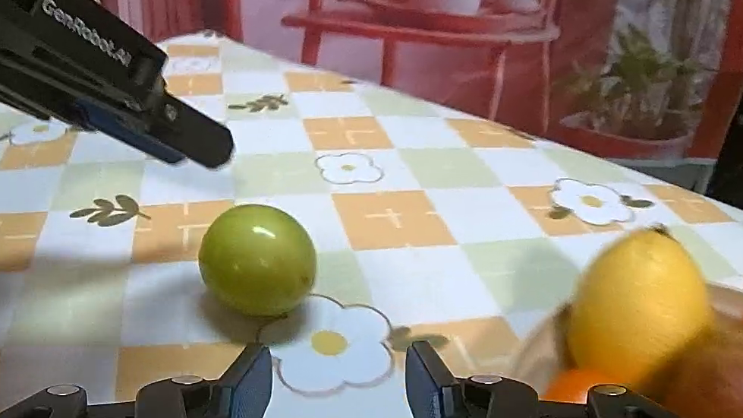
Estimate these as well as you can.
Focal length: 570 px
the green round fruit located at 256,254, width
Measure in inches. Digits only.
1.8
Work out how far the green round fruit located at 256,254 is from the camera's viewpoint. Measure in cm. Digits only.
21.3
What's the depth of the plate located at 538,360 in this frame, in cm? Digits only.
19.2
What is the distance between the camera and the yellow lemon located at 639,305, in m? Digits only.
0.168
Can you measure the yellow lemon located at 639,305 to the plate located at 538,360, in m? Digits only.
0.043
